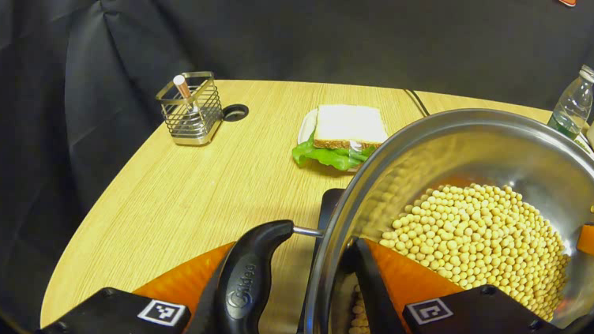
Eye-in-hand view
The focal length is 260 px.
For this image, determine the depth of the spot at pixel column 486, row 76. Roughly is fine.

48 cm

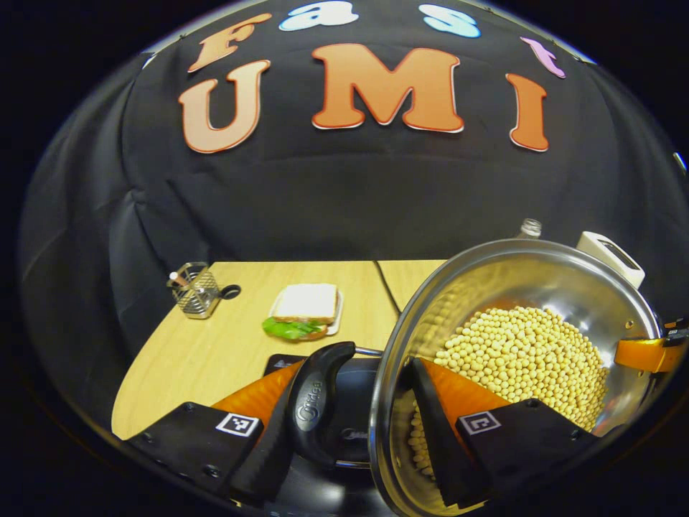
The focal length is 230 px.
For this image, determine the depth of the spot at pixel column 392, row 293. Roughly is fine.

51 cm

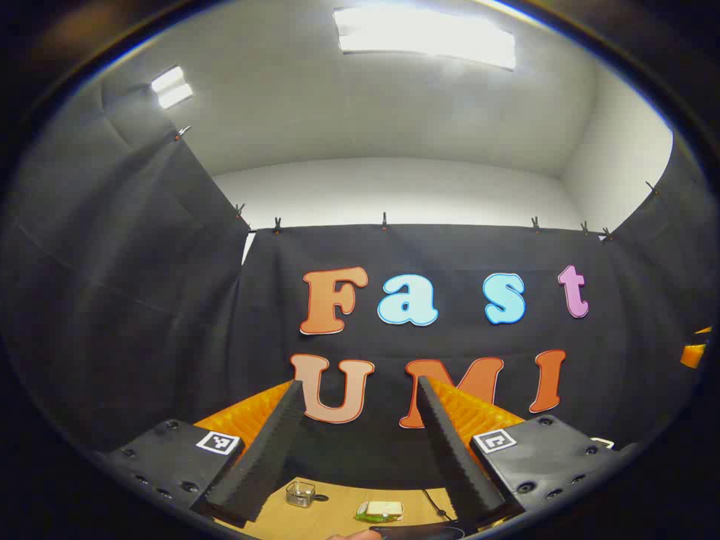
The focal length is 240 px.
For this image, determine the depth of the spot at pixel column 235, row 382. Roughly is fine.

67 cm

